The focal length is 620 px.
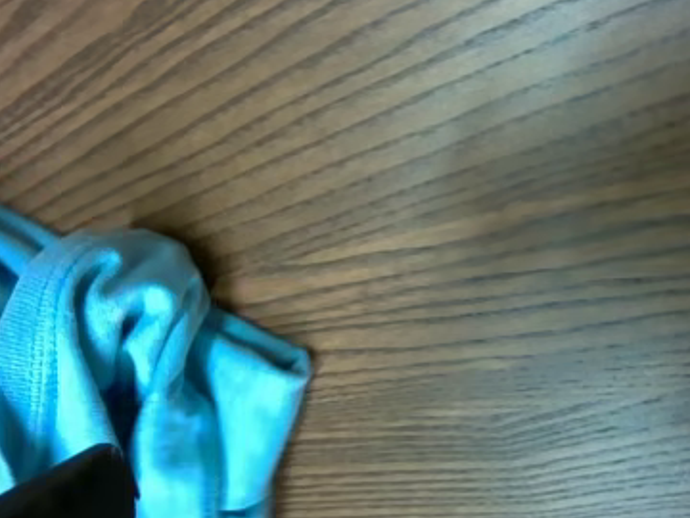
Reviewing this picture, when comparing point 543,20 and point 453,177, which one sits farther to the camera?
point 453,177

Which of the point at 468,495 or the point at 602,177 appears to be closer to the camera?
the point at 602,177

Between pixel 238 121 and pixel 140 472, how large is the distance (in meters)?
0.13

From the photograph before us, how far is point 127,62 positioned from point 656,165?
185 mm

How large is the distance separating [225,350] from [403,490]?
8.9cm

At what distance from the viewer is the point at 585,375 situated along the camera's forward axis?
0.20 m

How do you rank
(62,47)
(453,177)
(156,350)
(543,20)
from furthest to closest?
1. (62,47)
2. (156,350)
3. (453,177)
4. (543,20)

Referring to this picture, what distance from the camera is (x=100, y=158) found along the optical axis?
0.832ft

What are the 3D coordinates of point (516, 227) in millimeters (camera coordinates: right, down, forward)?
(56, -10, 195)

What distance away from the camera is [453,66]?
188 mm

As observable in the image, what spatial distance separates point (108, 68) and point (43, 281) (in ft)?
0.27

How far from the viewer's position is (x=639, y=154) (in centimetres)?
17.3

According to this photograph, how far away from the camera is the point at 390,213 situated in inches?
8.34

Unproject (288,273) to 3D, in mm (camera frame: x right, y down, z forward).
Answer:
(-20, 5, 236)

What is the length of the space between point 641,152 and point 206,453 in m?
0.18

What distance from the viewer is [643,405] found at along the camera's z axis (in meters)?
0.20

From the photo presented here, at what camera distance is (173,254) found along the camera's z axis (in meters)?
0.23

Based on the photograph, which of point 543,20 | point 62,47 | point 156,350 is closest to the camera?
point 543,20

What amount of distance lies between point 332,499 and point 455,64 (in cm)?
18.2

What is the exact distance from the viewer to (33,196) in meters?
0.27

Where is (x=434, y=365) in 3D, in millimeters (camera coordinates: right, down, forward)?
(33, 39, 224)

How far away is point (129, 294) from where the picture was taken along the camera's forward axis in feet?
0.71

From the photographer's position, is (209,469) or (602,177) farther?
(209,469)
